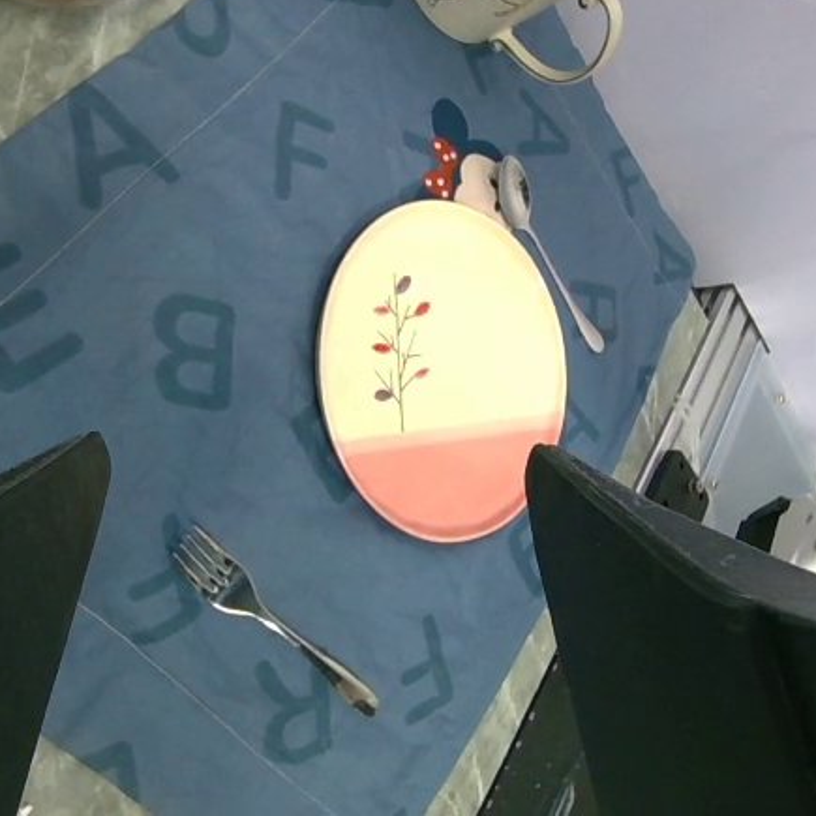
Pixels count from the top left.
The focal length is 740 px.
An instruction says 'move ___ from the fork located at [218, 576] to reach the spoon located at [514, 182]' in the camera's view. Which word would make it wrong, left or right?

left

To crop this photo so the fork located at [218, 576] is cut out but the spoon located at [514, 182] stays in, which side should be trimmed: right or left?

left

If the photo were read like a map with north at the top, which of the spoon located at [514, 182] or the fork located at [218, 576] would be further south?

the fork

